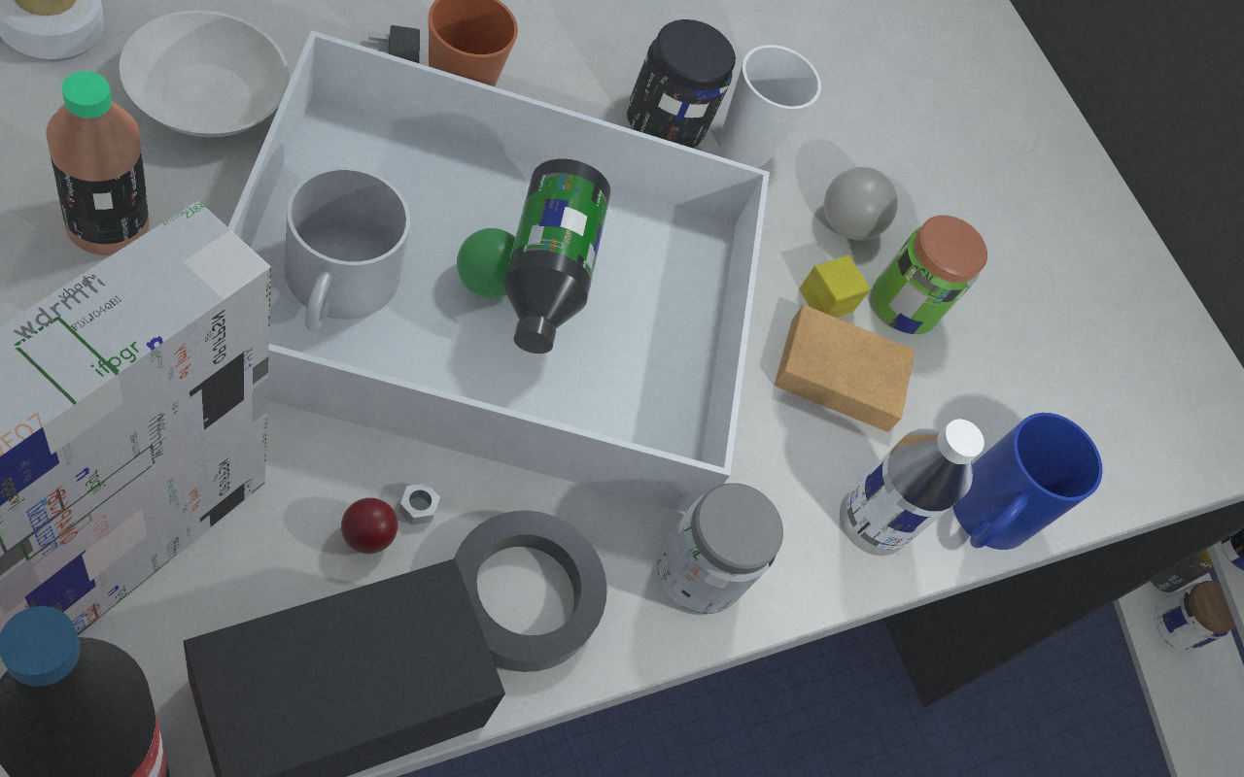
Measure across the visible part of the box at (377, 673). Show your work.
Actual size: about 17.6 cm
Opposite edges: (202, 727), (485, 641)
Size in the image = sqrt((485 - 202)^2 + (727 - 641)^2) = 296 px
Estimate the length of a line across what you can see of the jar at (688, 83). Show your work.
Actual size: about 7.6 cm
Opposite edges: (642, 66), (723, 97)
Size in the image = sqrt((723 - 642)^2 + (97 - 66)^2) = 87 px
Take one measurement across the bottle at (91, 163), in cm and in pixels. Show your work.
Actual size: about 6.0 cm
Opposite edges: (54, 171), (141, 154)
Size in the image = sqrt((141 - 54)^2 + (171 - 154)^2) = 89 px
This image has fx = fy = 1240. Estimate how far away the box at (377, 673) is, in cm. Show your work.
Distance from the camera = focal length * actual size / size in the image = 1240 * 17.6 / 296 = 73.7 cm
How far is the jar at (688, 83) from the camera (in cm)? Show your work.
Distance from the camera = focal length * actual size / size in the image = 1240 * 7.6 / 87 = 108.3 cm
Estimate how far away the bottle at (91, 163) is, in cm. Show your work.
Distance from the camera = focal length * actual size / size in the image = 1240 * 6.0 / 89 = 83.6 cm
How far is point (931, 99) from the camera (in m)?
1.283
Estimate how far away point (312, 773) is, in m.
0.765
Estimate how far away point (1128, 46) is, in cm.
125.9
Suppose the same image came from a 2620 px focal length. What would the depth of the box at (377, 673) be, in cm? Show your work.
Distance from the camera = focal length * actual size / size in the image = 2620 * 17.6 / 296 = 155.8 cm
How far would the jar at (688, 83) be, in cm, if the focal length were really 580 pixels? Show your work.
Distance from the camera = focal length * actual size / size in the image = 580 * 7.6 / 87 = 50.7 cm
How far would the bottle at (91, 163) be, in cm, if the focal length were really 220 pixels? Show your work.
Distance from the camera = focal length * actual size / size in the image = 220 * 6.0 / 89 = 14.8 cm
